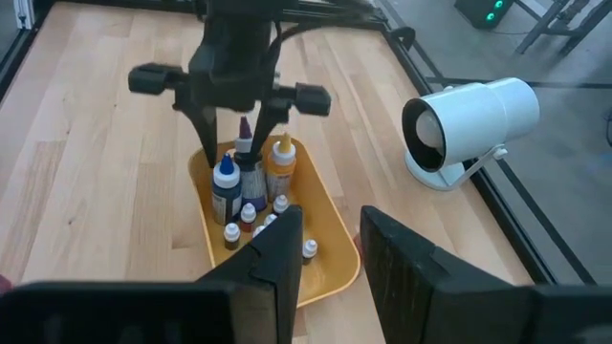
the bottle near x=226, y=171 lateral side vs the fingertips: left
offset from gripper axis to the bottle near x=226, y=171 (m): left 0.095 and down 0.061
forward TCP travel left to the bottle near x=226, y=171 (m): 0.214
